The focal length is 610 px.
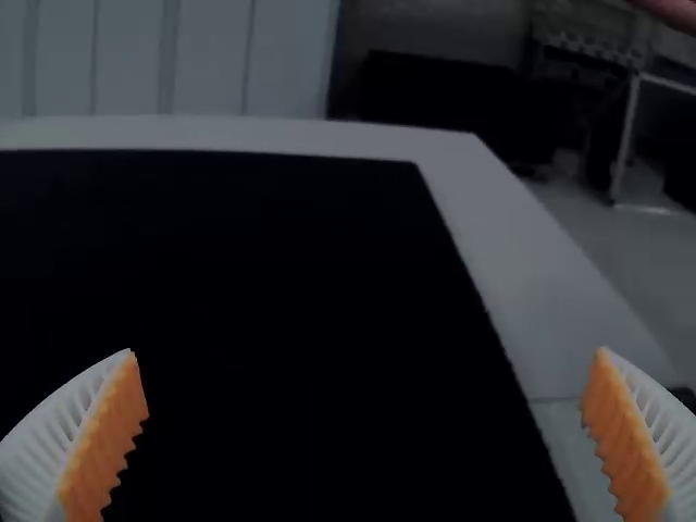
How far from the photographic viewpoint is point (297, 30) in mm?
3152

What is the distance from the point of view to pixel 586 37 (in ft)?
11.53

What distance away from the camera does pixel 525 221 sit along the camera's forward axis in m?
0.78

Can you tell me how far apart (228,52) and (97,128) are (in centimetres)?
243.7

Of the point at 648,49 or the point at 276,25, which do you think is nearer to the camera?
the point at 276,25

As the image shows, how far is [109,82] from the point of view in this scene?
3153mm

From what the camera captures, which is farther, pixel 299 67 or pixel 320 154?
pixel 299 67

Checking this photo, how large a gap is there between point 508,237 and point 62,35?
324.5 cm

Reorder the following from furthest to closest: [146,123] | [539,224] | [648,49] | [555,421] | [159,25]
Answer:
[648,49], [159,25], [146,123], [539,224], [555,421]

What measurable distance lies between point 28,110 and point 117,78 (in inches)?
26.69

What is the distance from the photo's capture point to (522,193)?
87.8 cm

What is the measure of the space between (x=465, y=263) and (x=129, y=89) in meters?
3.14

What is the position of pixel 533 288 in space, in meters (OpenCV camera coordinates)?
(0.187, 0.017, 0.612)

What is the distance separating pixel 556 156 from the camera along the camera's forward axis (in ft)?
12.55

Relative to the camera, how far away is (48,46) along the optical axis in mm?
2935

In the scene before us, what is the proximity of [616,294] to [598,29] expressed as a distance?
3.71 m

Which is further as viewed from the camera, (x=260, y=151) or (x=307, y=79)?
(x=307, y=79)

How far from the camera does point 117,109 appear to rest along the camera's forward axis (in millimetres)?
3253

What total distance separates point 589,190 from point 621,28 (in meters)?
1.43

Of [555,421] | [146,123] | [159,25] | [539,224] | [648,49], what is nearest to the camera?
[555,421]

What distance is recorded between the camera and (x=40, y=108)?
3.16 metres

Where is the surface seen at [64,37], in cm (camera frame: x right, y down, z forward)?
(-174.7, -140.8, 293.0)

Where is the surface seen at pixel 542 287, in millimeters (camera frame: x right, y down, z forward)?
(199, 17, 617)
